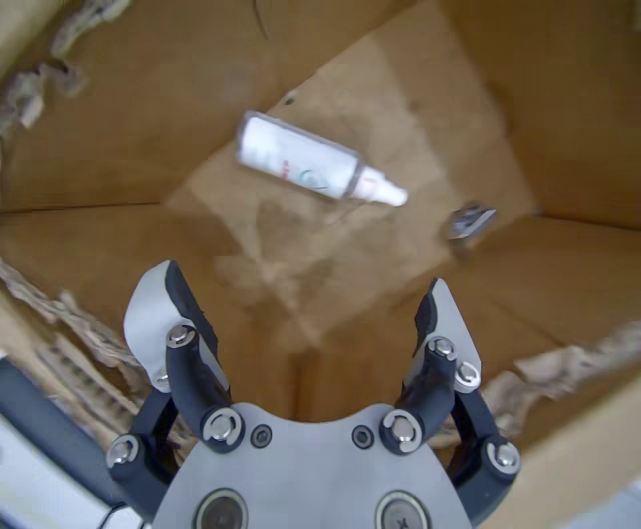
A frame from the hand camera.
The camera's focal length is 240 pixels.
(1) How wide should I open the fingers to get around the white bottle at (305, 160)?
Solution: 3.9 cm
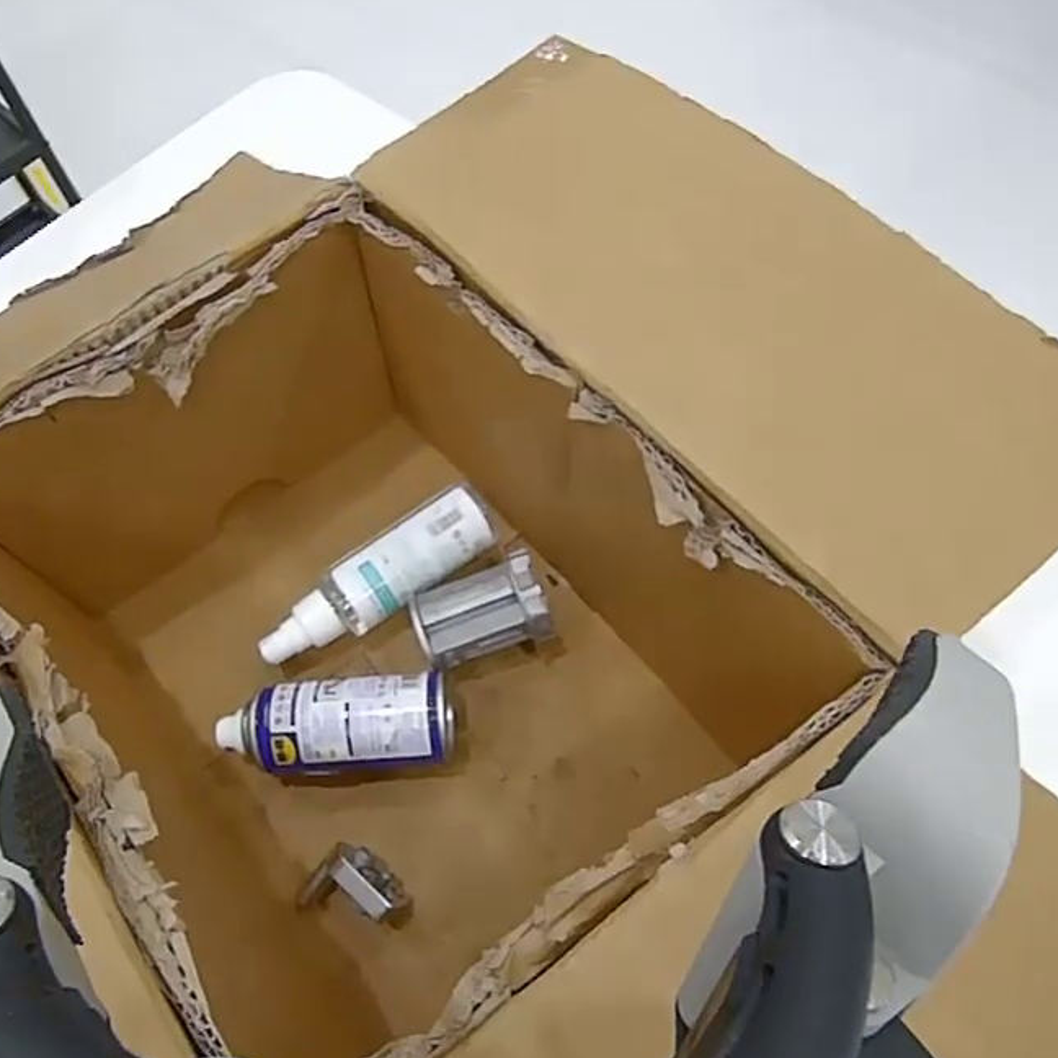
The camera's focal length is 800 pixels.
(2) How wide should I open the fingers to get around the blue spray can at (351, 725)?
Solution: 4.6 cm
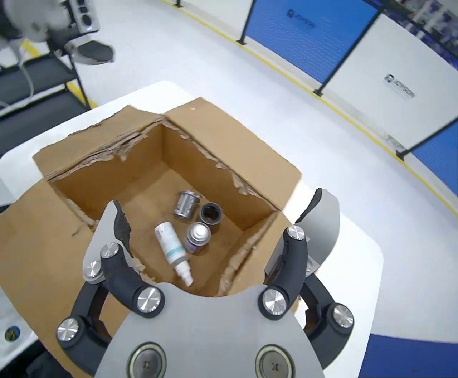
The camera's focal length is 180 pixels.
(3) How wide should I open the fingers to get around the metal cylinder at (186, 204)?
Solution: 4.3 cm
